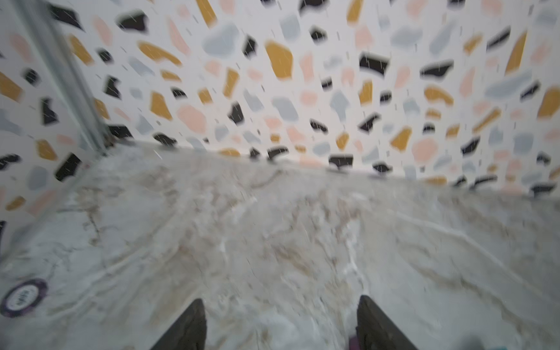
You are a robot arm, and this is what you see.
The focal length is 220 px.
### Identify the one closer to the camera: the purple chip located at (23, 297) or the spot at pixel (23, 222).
The purple chip located at (23, 297) is closer to the camera.

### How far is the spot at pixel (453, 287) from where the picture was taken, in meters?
That's 0.337 meters.

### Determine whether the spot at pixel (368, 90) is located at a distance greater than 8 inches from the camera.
yes

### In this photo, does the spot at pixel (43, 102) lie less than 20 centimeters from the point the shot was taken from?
no

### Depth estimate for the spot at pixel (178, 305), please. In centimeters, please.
Approximately 27.1 centimeters.

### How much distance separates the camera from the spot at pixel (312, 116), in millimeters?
434 millimeters.

